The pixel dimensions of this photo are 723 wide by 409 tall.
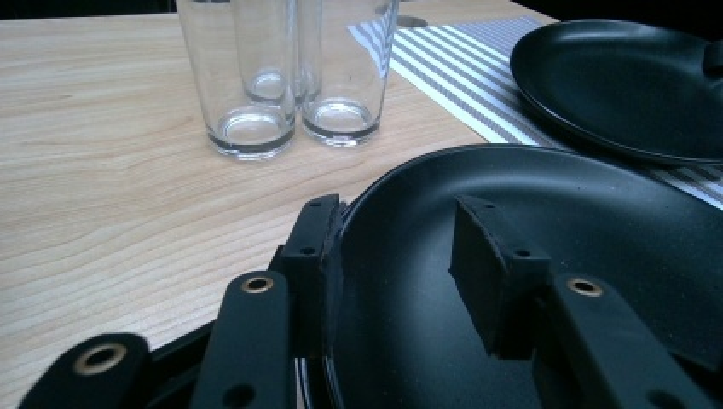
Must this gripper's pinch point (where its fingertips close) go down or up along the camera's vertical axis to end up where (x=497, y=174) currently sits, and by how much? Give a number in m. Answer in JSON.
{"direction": "up", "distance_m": 0.025}

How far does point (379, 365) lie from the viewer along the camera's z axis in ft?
0.394

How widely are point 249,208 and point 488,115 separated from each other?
21.6cm

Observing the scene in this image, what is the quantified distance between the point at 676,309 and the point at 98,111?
14.35 inches

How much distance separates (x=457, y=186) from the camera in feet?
0.660

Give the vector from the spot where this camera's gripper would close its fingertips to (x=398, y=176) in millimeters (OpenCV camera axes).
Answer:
(8, -22, 68)

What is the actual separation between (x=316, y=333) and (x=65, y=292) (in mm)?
144

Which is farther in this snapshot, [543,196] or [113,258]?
[543,196]

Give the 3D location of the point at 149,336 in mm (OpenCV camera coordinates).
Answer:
(-86, 53, 149)

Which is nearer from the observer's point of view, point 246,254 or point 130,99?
point 246,254

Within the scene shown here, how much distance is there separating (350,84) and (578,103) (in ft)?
0.744

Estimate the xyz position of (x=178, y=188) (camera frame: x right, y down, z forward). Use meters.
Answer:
(-0.106, -0.010, 0.212)

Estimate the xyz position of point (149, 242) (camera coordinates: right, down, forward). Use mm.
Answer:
(-106, 18, 183)

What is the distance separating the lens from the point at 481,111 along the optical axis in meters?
0.316

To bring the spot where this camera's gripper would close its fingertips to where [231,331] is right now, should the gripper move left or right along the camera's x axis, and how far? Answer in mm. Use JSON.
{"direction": "left", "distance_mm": 30}

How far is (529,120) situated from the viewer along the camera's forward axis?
0.315 metres

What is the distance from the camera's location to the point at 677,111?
33.3 centimetres

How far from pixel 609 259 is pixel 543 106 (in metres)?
0.144

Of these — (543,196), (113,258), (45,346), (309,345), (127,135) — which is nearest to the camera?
(309,345)

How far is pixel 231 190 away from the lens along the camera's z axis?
8.51 inches

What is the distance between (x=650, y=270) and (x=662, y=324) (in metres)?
0.029

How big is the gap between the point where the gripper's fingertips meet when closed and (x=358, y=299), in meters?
0.042

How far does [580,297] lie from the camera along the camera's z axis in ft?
0.211

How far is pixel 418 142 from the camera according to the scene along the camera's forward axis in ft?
0.892

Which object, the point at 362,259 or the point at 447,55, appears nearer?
the point at 362,259

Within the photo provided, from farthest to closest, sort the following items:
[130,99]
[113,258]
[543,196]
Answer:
1. [130,99]
2. [543,196]
3. [113,258]

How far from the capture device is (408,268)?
0.552ft
